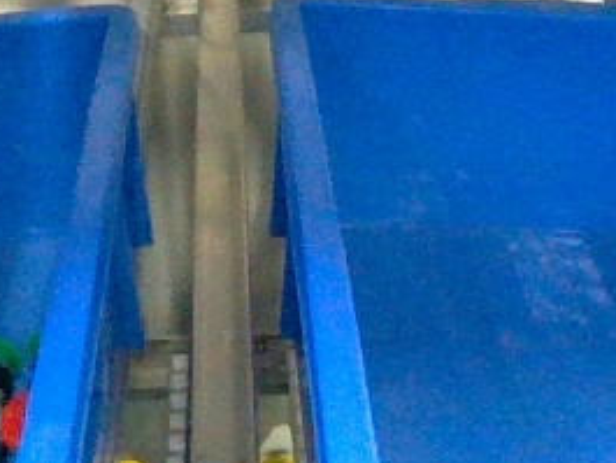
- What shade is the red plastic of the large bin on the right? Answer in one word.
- Blue
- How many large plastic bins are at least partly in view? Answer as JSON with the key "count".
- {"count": 2}
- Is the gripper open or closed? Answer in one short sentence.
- I can't tell, because the gripper's fingers can't be clearly made out in the photo.
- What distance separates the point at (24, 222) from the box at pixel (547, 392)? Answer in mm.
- 384 mm
